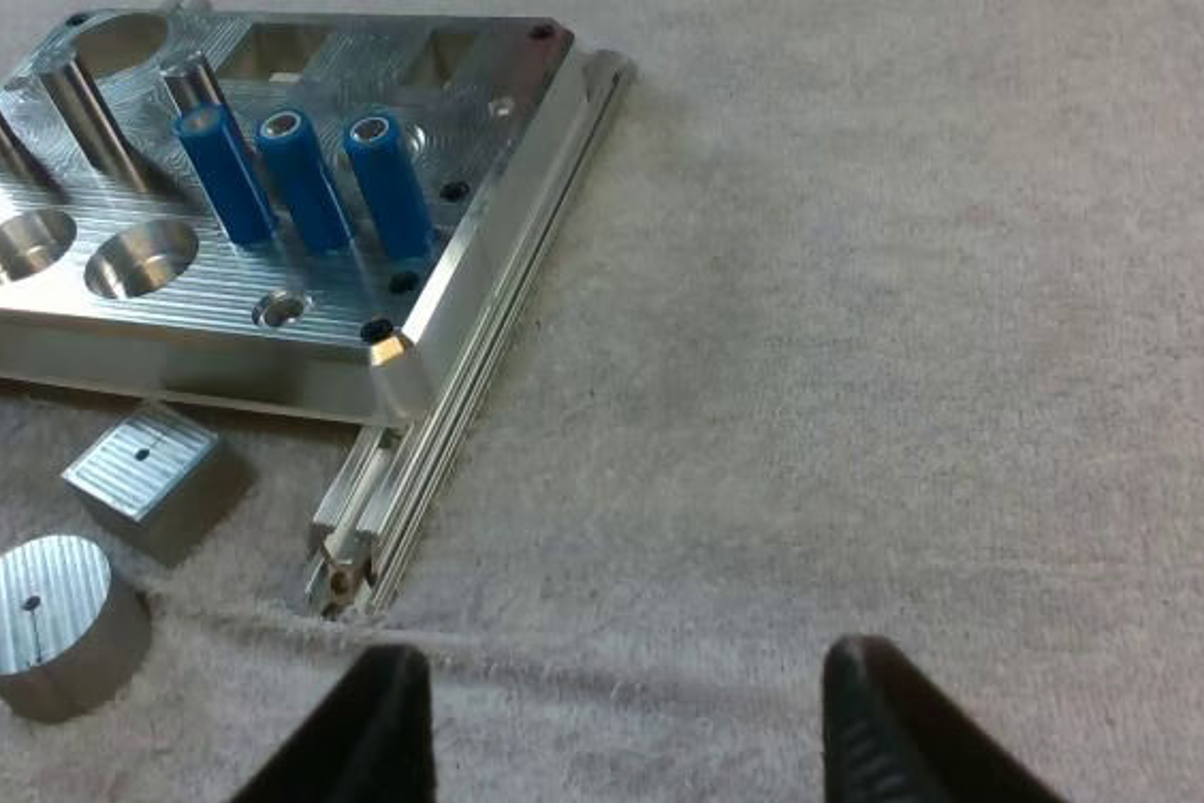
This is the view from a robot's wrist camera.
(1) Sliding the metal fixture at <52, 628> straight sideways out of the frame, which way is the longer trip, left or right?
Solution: Right.
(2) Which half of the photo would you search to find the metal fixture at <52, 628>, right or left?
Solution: Left.
